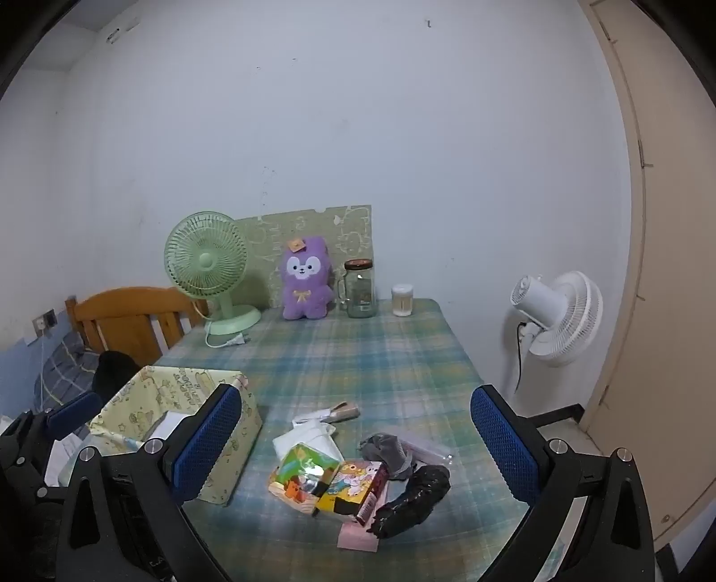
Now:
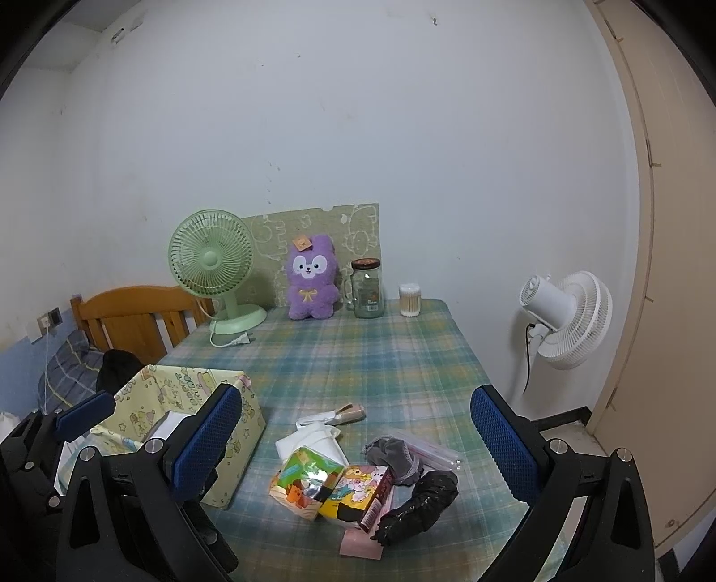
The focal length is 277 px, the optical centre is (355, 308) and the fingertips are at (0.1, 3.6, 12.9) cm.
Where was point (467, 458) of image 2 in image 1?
[459, 453]
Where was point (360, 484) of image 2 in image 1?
[356, 478]
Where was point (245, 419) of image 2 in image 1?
[243, 417]
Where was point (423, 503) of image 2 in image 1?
[417, 496]
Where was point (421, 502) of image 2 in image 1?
[415, 495]
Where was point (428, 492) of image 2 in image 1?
[421, 486]
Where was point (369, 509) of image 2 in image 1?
[365, 502]
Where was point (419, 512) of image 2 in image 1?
[413, 505]
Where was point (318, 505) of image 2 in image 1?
[316, 499]
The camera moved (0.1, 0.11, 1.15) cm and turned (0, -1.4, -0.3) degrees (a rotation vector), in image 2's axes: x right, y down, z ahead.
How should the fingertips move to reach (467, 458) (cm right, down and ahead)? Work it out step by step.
Same point in image 1: (459, 453)
Lens distortion: too large to triangulate
Depth ≈ 28.2 cm
Right of the camera ≈ 13.7 cm
Down from the camera ≈ 18.3 cm
From the fingertips = (right, down, depth) − fingertips = (13.7, 18.3, 28.2) − (0.1, 3.6, 12.9) = (13.6, 14.7, 15.3) cm
Between the fingers? no
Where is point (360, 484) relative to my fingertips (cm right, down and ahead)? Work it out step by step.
Same point in image 1: (356, 478)
Lens distortion: too large to triangulate
Depth ≈ 23.8 cm
Right of the camera ≈ 0.5 cm
Down from the camera ≈ 17.7 cm
From the fingertips = (right, down, depth) − fingertips = (0.5, 17.7, 23.8) − (0.1, 3.6, 12.9) = (0.4, 14.1, 10.9) cm
Between the fingers? no
